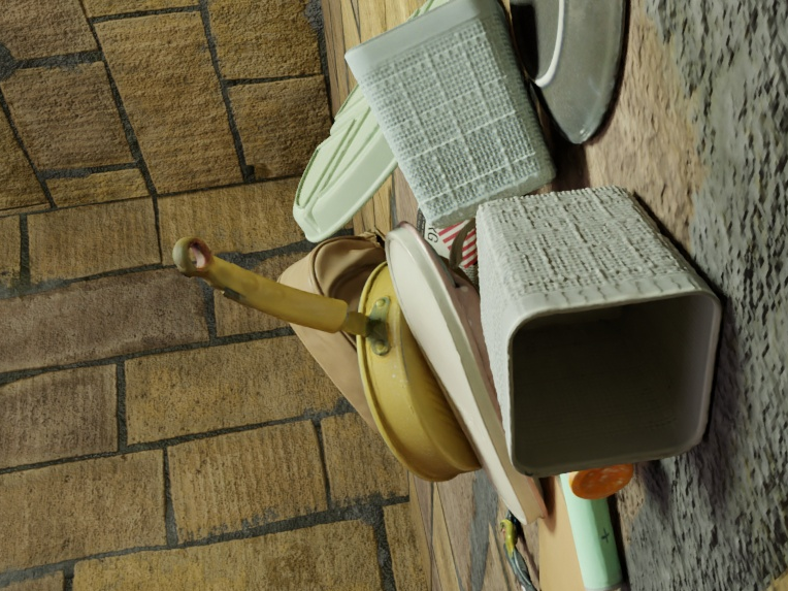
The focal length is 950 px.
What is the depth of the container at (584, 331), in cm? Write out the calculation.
Edges: (598, 187), (598, 468)
Actual size ≈ 13.1 cm
Size in the image = 468 - 187 = 281 px
Distance from the camera = focal length · actual size / size in the image = 950 · 13.1 / 281 = 44.3 cm
